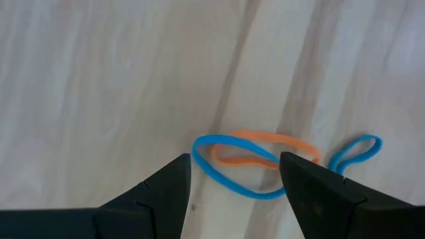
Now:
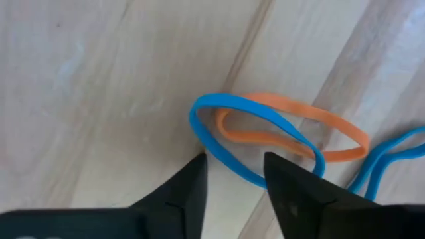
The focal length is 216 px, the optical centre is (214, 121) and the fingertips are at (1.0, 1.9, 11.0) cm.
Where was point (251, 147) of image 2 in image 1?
[238, 169]
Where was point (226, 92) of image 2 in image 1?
[214, 133]
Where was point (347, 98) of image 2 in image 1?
[301, 124]
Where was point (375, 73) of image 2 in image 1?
[316, 105]
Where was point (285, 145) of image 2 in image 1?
[262, 163]
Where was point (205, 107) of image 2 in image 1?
[202, 145]
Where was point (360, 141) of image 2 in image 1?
[314, 151]
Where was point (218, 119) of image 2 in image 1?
[212, 152]
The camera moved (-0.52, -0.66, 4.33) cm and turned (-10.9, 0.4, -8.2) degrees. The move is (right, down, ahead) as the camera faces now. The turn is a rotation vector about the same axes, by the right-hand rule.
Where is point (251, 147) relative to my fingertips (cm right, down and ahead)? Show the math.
In image 1: (238, 169)
Lens distortion: small
Without the rotation = (238, 169) rotated by (10.9, -0.4, 8.2) degrees = (232, 130)
Parallax in x = 232 - 251 = -19 px
Pixels from centre = 232 - 214 = 18 px
Depth = (focal length * move right - pixels from centre * move ahead) / parallax = (216 * (-0.52) - 18 * 4.33) / (-19) = (-112.32 - 77.94) / (-19) = -190.26 / (-19) = 10.0 cm
Right of the camera = (x - centre x) * depth / focal length = (251 - 214) * 10.0 / 216 = 1.7 cm
Down from the camera = (y - centre y) * depth / focal length = (147 - 121) * 10.0 / 216 = 1.2 cm
From the fingertips = (right, down, depth) - fingertips = (1.7, 1.2, 10.0) - (1.0, 1.9, 11.0) = (0.7, -0.7, -1.0) cm
Would closing now pinch that exact spot? maybe
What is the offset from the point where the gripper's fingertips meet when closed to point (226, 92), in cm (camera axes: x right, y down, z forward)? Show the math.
In image 1: (214, 133)
Lens distortion: small
Without the rotation = (214, 133) rotated by (10.9, -0.4, 8.2) degrees = (214, 92)
Parallax in x = 214 - 226 = -12 px
Pixels from centre = 214 - 214 = 0 px
Depth = (focal length * move right - pixels from centre * move ahead) / parallax = (216 * (-0.52) - 0 * 4.33) / (-12) = (-112.32 - 0) / (-12) = -112.32 / (-12) = 9.4 cm
Right of the camera = (x - centre x) * depth / focal length = (226 - 214) * 9.4 / 216 = 0.5 cm
Down from the camera = (y - centre y) * depth / focal length = (92 - 121) * 9.4 / 216 = -1.3 cm
From the fingertips = (right, down, depth) - fingertips = (0.5, -1.3, 9.4) - (1.0, 1.9, 11.0) = (-0.5, -3.2, -1.6) cm
Would closing now pinch that exact spot? no
